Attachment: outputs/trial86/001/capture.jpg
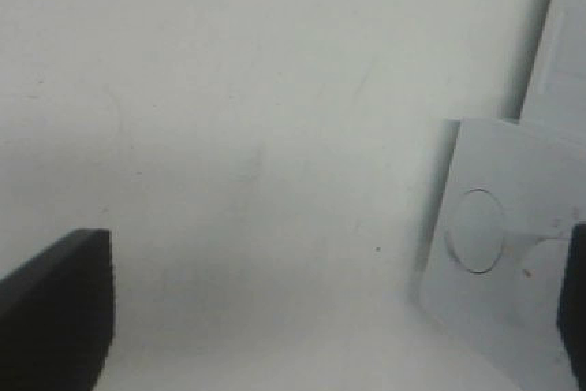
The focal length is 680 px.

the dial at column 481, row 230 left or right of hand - Right.
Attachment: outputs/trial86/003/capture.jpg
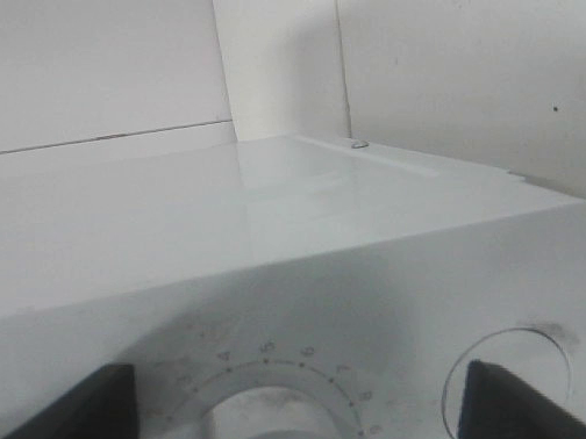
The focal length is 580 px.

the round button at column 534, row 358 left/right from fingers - Right by 59 mm.
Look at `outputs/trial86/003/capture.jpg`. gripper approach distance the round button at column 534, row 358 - 23 mm.
